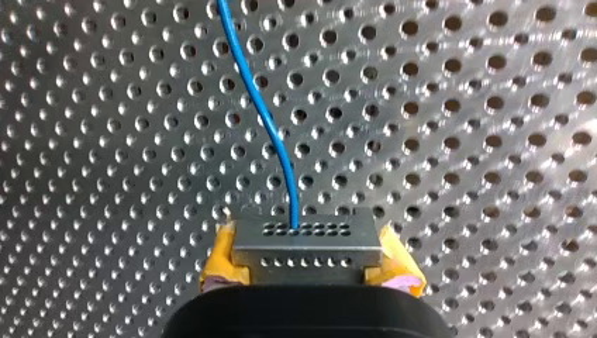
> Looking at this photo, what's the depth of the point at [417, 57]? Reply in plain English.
About 0.213 m from the camera.
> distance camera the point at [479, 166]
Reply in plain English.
Estimated at 0.224 m.
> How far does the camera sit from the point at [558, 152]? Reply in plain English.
About 0.213 m from the camera.
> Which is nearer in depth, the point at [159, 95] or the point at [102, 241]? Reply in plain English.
The closer one is the point at [159, 95].
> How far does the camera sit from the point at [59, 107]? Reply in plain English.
Its depth is about 0.272 m.
